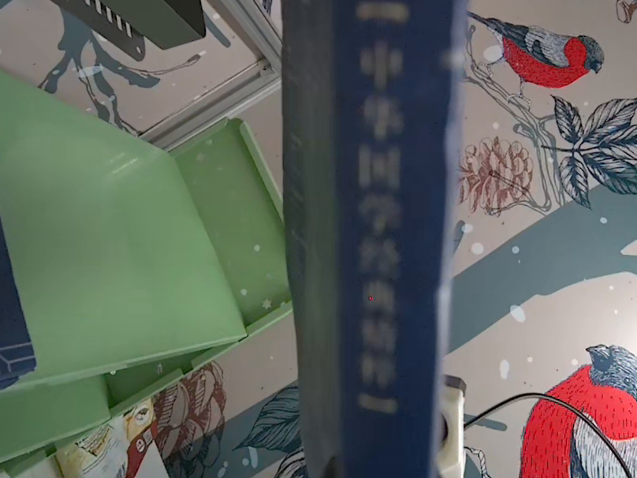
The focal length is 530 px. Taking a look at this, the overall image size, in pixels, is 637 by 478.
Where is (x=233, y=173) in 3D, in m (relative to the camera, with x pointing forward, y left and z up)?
(0.561, 0.085, 0.066)

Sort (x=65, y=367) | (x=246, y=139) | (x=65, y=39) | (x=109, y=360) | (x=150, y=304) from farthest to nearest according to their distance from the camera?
(x=65, y=39), (x=246, y=139), (x=150, y=304), (x=109, y=360), (x=65, y=367)

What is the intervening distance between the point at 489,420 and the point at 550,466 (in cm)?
9.8

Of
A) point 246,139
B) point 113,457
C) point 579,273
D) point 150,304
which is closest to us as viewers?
point 150,304

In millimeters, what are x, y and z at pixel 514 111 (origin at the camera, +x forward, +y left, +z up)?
(773, -302, 184)

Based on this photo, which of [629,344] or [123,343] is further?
[629,344]

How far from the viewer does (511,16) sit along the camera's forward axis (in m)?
0.783

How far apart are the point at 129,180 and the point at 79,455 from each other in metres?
0.331

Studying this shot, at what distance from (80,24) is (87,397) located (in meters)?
0.381

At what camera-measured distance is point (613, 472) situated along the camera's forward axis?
73.5 cm

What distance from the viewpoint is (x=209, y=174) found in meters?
0.568

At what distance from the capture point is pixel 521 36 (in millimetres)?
776

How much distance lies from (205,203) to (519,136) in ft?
1.574

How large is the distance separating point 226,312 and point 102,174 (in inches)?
6.47

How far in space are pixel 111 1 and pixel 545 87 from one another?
24.83 inches

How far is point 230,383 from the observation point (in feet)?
2.864

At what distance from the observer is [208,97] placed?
886mm

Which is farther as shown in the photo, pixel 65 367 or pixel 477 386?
pixel 477 386

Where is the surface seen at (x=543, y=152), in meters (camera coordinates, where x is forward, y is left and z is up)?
(0.758, -0.339, 0.123)

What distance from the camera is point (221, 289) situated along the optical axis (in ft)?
1.742

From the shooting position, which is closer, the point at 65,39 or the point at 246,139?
the point at 246,139

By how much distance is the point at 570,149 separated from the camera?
0.748 meters

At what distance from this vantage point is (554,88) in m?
0.758
